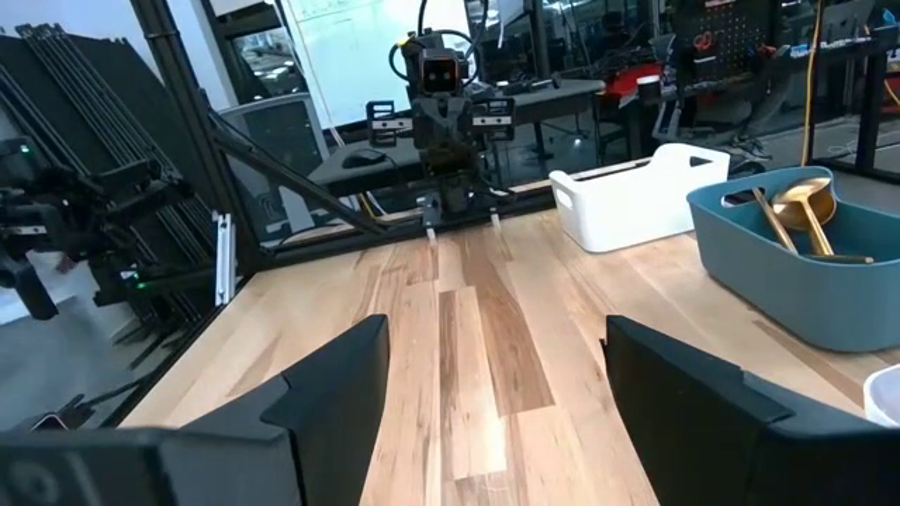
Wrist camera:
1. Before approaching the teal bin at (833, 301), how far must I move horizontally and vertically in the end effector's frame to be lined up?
Right: 237 mm, then down: 80 mm.
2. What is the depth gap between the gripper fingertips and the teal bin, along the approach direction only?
~174 mm.
